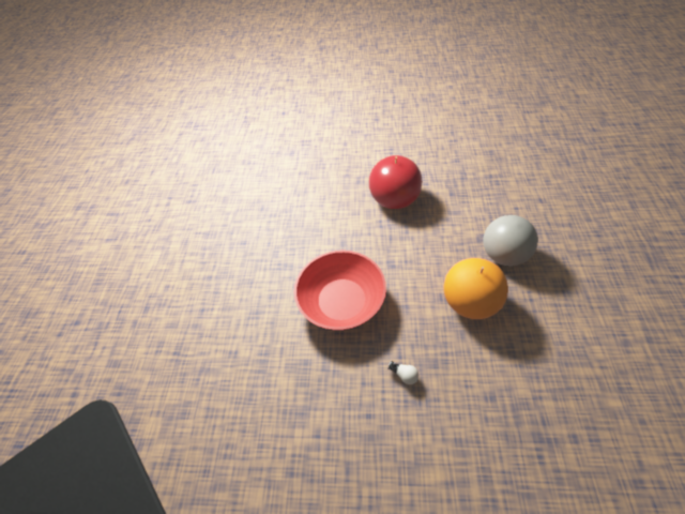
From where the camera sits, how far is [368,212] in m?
0.60

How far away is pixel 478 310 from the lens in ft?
1.44

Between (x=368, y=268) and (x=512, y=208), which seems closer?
(x=368, y=268)

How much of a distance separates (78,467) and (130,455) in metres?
0.05

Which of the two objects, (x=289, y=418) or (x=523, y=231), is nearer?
(x=289, y=418)

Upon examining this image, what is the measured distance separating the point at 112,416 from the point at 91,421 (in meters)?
0.02

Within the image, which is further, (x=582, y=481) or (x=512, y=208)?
(x=512, y=208)

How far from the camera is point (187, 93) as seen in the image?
33.81 inches

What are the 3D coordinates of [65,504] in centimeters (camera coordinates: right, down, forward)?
(-28.0, 25.1, 38.8)

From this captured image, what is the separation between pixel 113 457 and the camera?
41.1 centimetres

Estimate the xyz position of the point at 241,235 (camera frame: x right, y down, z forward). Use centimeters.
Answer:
(-15.7, -3.4, 59.6)

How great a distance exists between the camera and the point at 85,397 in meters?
0.46

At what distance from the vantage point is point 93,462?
410 mm

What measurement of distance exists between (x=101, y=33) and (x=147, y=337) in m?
1.04

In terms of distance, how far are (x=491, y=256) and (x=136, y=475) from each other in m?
0.48

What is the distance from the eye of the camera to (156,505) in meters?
0.38

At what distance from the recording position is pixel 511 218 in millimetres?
488

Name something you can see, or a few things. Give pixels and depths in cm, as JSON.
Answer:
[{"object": "bulb", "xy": [405, 372], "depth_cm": 43.0}, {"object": "ball", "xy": [511, 240], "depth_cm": 47.6}, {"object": "bowl", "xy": [339, 289], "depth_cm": 51.8}]
